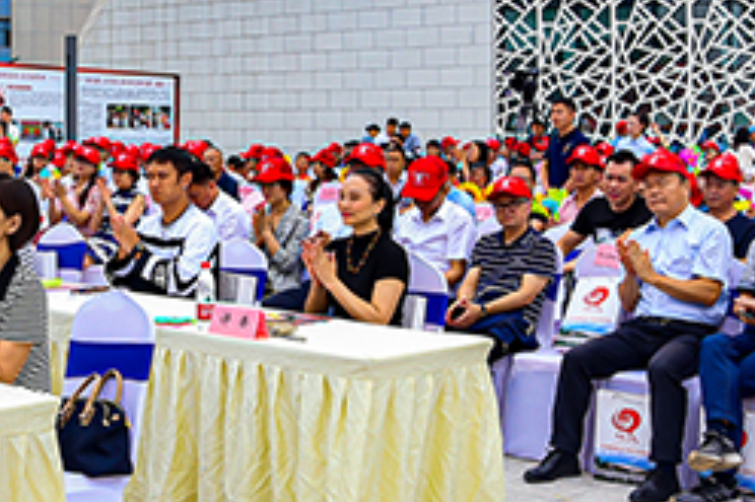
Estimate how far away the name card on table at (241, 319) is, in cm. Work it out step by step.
Edges: (210, 319), (266, 325)
Real size ≈ 20.5 cm
Apparent size = sqrt((266 - 210)^2 + (325 - 319)^2) = 56 px
Focal length ≈ 1230 px
Distance = focal length * real size / apparent size = 1230 * 20.5 / 56 = 450.3 cm
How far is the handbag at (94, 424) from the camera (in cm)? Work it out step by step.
Edges: (95, 374), (95, 478)
Real size ≈ 32.7 cm
Apparent size = 478 - 374 = 104 px
Distance = focal length * real size / apparent size = 1230 * 32.7 / 104 = 386.7 cm
